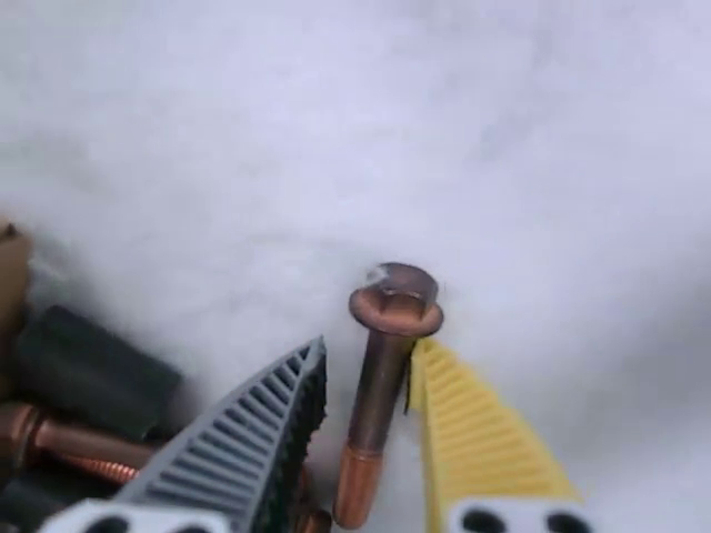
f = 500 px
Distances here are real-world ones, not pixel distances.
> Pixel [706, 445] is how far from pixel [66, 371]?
Best guess: 6.4 inches.
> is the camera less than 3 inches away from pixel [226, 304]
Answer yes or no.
No.
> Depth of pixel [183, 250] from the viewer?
Around 5.0 inches.
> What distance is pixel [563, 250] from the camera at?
4.6 inches.
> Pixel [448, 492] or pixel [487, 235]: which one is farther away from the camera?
That would be pixel [487, 235].
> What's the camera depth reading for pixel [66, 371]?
Roughly 4.7 inches from the viewpoint.
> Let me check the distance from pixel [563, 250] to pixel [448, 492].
They're about 2.5 inches apart.
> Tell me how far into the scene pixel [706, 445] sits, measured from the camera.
Close to 5.1 inches.
